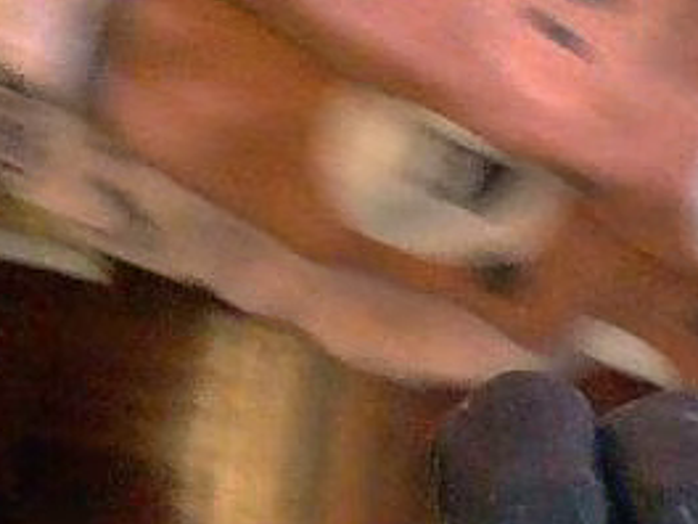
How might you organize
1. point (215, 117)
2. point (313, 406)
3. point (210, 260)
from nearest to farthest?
point (215, 117) < point (210, 260) < point (313, 406)

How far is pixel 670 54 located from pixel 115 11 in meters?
0.125

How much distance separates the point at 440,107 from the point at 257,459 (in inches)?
18.93

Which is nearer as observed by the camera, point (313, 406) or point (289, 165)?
point (289, 165)

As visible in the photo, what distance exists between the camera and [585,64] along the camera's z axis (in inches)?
9.50

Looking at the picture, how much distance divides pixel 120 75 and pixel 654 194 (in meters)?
0.127

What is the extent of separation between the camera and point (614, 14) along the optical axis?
238mm

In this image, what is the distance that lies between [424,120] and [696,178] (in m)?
0.064

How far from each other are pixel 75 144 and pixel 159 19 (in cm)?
5.3

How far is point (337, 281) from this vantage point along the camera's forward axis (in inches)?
11.71

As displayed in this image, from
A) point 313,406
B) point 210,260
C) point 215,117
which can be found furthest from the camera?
point 313,406

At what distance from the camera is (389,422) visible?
676mm

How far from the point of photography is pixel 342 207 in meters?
0.267

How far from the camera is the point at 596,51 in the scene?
240mm

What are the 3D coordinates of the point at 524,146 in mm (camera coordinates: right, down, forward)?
(40, -26, 249)

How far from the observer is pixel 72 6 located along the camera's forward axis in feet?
0.859

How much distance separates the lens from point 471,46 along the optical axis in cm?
24.5

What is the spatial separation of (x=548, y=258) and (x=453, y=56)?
55mm

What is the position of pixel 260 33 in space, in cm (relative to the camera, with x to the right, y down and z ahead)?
(-1.9, -5.0, 25.2)

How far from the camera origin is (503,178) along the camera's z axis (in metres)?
0.253

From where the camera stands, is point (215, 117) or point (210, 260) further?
point (210, 260)

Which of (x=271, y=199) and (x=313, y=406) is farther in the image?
(x=313, y=406)

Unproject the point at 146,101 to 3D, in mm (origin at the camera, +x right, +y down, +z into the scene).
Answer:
(-47, -37, 266)
